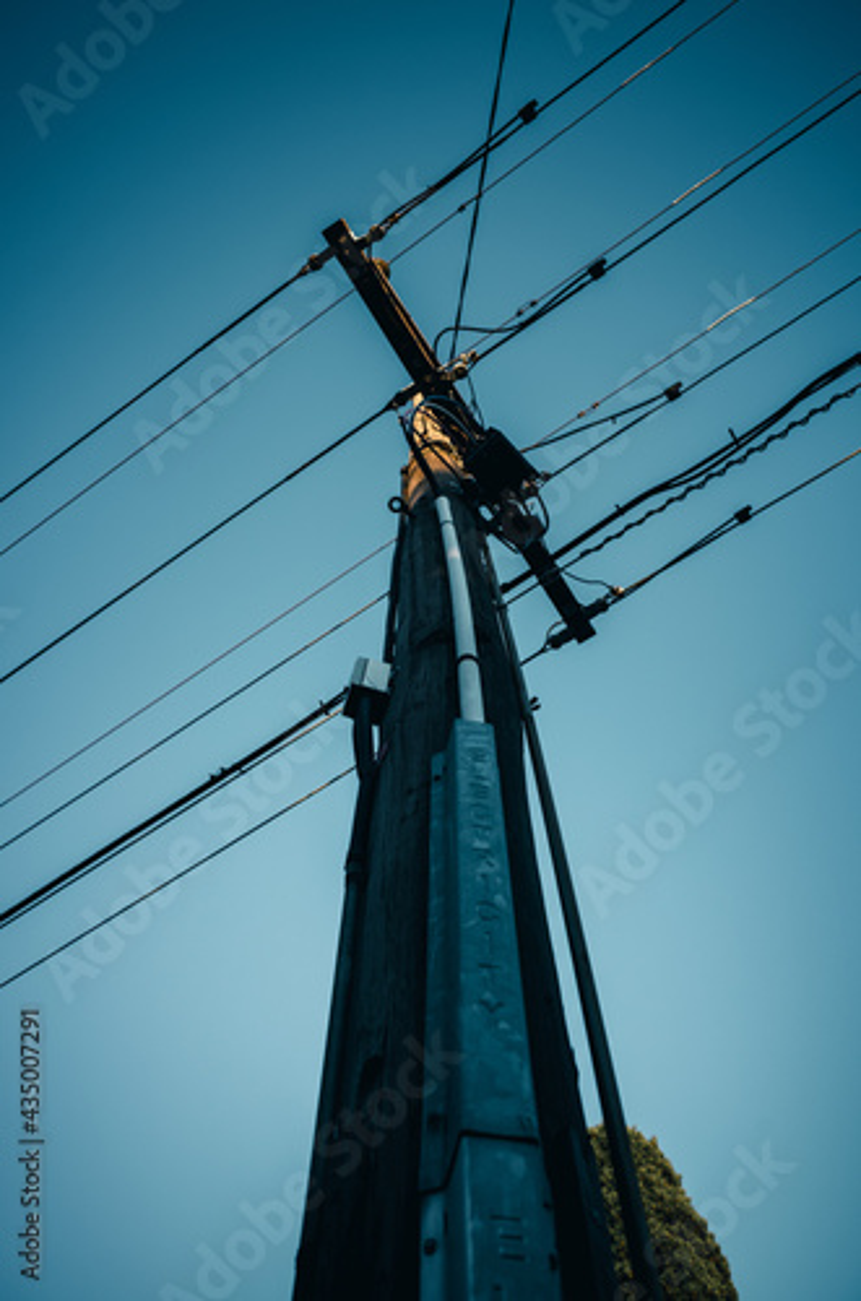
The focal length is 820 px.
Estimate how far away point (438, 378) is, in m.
4.039
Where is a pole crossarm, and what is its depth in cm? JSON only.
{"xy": [459, 428], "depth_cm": 356.3}
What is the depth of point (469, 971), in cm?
141.5
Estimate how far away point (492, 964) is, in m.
1.429
